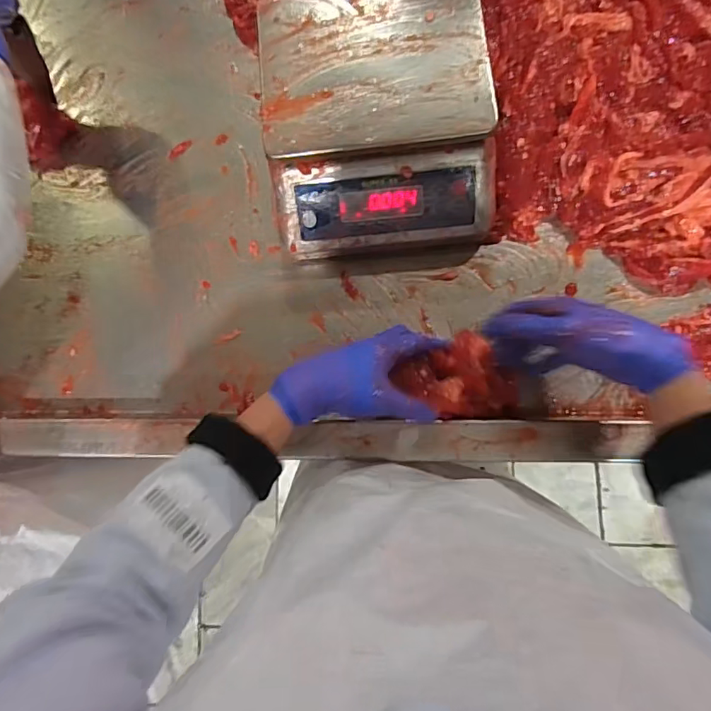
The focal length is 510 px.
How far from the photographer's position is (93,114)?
0.62 m

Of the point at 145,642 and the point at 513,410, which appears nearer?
the point at 145,642

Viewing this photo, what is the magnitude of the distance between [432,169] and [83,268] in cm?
42.0

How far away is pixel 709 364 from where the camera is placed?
0.53m

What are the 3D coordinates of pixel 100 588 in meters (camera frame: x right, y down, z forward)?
(-0.164, 0.148, 0.333)

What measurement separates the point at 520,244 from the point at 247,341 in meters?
0.32

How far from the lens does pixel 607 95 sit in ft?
1.70

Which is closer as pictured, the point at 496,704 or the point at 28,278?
the point at 496,704

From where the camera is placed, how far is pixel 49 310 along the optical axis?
22.81 inches

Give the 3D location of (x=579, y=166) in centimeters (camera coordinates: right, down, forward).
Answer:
(23.2, -19.8, 53.1)

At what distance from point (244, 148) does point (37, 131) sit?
0.25 meters

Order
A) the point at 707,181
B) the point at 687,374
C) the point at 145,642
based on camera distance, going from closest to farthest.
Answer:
1. the point at 145,642
2. the point at 687,374
3. the point at 707,181

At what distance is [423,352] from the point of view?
0.50 m

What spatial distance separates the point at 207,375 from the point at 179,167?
0.26 metres

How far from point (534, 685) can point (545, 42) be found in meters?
0.58

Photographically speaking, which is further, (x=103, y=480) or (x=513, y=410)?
(x=103, y=480)

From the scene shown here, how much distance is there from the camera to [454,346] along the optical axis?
0.50 metres

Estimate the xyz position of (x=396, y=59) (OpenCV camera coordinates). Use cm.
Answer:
(3.9, -28.9, 48.1)

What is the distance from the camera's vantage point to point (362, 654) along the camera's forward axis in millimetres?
198

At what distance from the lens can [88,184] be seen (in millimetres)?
603

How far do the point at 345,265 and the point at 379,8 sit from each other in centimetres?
25.9

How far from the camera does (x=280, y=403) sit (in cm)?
41.3

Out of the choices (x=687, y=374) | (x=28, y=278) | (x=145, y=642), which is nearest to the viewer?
(x=145, y=642)
